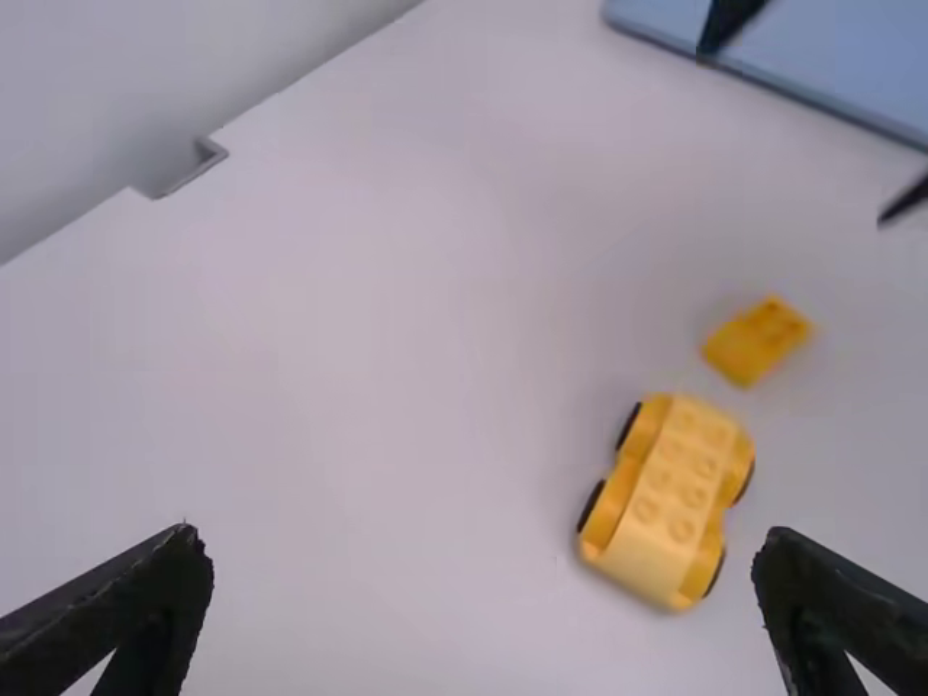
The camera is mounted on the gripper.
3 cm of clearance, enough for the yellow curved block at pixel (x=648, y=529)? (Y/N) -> N
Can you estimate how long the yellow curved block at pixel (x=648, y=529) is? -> It's about 9.0 cm long.
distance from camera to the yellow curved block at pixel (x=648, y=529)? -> The yellow curved block at pixel (x=648, y=529) sits about 23.3 cm away.
